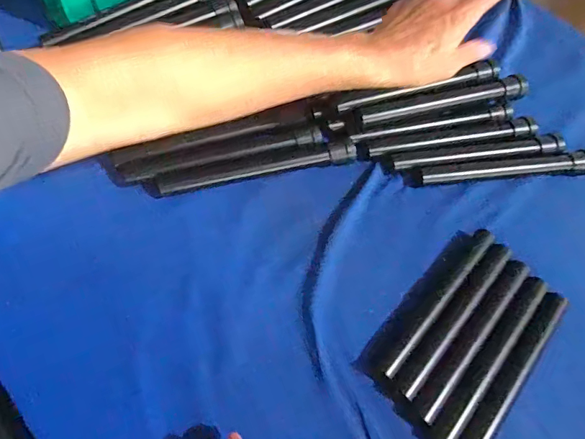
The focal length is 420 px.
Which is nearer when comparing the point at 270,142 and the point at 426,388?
the point at 426,388

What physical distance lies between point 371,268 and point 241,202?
0.170 meters

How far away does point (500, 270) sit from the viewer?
476 millimetres

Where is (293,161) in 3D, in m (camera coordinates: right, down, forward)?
(0.001, -0.071, 0.516)

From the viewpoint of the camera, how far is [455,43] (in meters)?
0.400

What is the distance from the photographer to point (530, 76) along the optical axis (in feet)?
2.205

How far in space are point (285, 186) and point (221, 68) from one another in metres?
0.210

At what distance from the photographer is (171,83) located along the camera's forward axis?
12.01 inches

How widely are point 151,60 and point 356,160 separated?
310mm

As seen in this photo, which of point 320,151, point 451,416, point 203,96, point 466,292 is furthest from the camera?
point 320,151

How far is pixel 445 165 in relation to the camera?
55.2cm

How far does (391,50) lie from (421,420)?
1.137 feet

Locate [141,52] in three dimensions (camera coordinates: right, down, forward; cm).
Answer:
(-10.7, -11.9, 29.2)

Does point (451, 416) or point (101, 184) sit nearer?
point (451, 416)

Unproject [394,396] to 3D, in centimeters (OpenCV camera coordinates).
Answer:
(9.8, 17.0, 40.7)

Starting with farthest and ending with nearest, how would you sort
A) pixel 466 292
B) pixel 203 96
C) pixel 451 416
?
pixel 466 292
pixel 451 416
pixel 203 96

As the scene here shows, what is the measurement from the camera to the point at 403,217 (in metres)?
0.523

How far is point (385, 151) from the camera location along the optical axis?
0.552m

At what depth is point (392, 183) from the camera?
53.9 centimetres

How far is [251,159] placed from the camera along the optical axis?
20.10 inches

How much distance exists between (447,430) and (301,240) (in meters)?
0.235

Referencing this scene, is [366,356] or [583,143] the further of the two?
[583,143]

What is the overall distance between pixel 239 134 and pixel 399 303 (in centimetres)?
27.5
